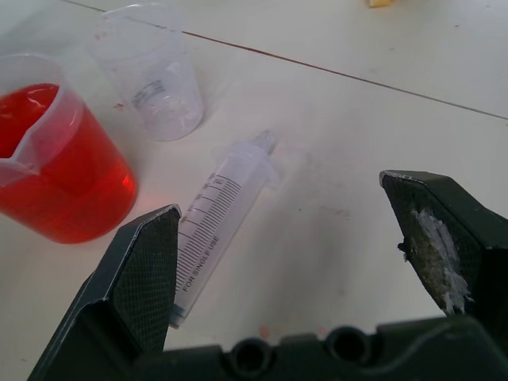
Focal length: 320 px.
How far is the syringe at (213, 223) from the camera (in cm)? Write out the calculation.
Real size ≈ 3.4 cm
Edge pixels: (189, 207), (233, 237)
Apparent size = √((233 - 189)² + (237 - 207)²) = 53 px
Depth = focal length · real size / apparent size = 320 · 3.4 / 53 = 20.5 cm
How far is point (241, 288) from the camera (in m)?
0.187
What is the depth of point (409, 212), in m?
0.085
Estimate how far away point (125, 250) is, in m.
0.068
